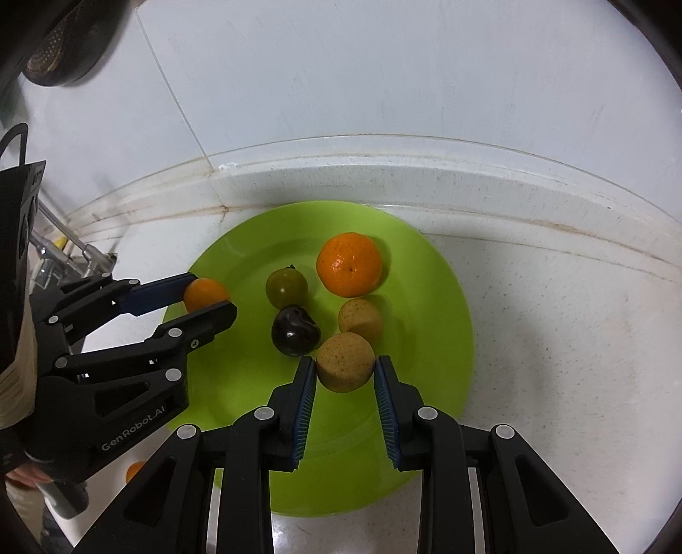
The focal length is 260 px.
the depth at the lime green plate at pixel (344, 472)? 11.5cm
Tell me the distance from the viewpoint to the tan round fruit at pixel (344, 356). 10.8cm
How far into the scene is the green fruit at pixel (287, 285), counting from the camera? 15.9cm
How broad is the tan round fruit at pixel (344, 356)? 2.5cm
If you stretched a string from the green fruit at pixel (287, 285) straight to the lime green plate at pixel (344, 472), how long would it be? 11.4cm
